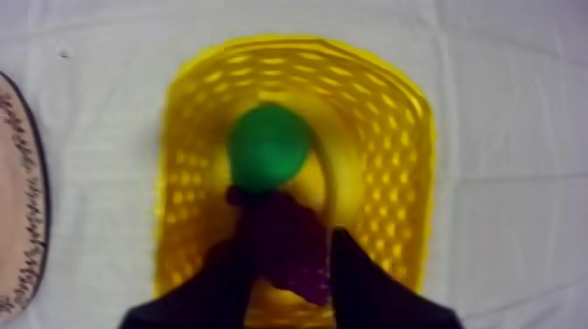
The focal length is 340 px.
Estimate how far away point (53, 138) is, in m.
0.267
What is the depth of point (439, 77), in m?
0.339
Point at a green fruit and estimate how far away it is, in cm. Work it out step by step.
Location: (269, 147)
Opposite edges: (246, 189), (287, 108)
Apparent span = sqrt((287 - 246)^2 + (189 - 108)^2) = 91 px
Actual span: about 7.0 cm
Distance from the camera = focal length * actual span / apparent span = 340 * 7.0 / 91 = 26.2 cm
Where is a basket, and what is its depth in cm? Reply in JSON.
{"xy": [390, 87], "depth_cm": 22.8}
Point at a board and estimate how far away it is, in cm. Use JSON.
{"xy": [17, 210], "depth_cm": 25.2}
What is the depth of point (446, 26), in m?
0.343
